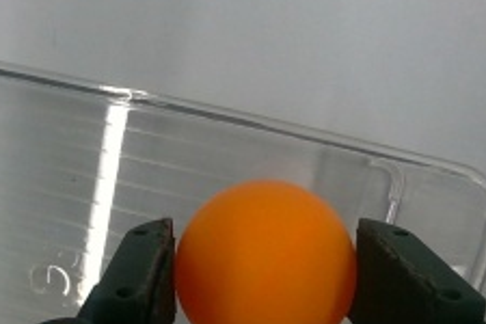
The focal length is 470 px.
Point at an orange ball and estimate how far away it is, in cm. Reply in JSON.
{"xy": [264, 264], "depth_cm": 8.4}
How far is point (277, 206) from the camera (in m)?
0.090
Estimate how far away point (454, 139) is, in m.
0.167
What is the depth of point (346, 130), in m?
0.172
